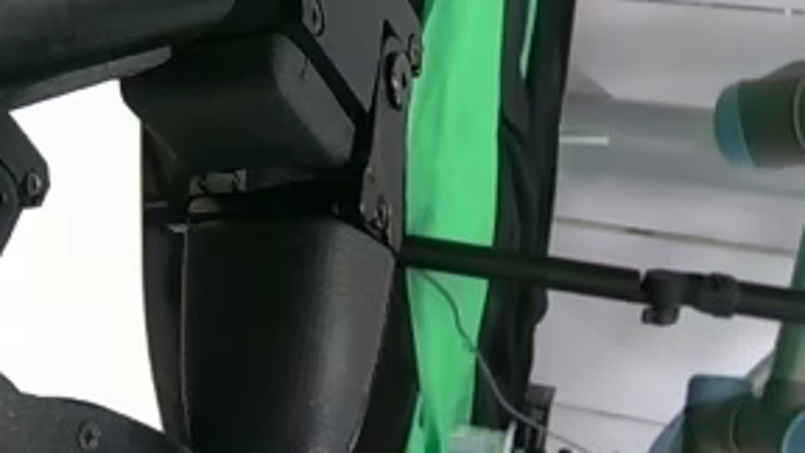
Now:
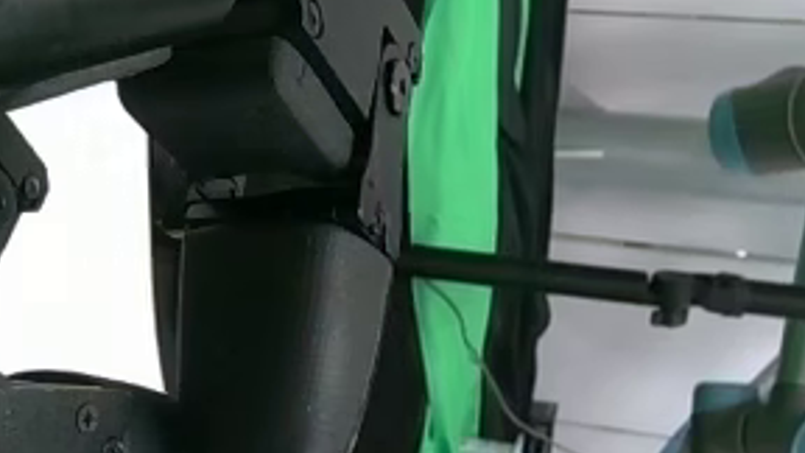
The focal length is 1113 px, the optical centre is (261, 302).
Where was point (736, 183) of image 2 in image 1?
[740, 174]
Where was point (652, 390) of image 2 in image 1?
[649, 377]
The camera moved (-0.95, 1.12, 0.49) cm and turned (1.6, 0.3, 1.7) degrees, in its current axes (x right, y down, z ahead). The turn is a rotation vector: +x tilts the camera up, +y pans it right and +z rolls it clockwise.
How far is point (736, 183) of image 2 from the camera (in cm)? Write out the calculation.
Same point in image 1: (740, 174)
Lens distortion: small
With the camera's turn undone = (740, 174) rotated by (-1.6, -0.3, -1.7) degrees = (728, 192)
Disparity in y = 192 - 183 = 9 px, too small to triangulate
Depth ≈ 170.6 cm
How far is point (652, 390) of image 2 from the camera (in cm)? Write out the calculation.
Same point in image 1: (649, 377)
Lens distortion: small
With the camera's turn undone = (649, 377) rotated by (-1.6, -0.3, -1.7) degrees = (646, 397)
Disparity in y = 397 - 390 = 7 px, too small to triangulate
Depth ≈ 198.9 cm
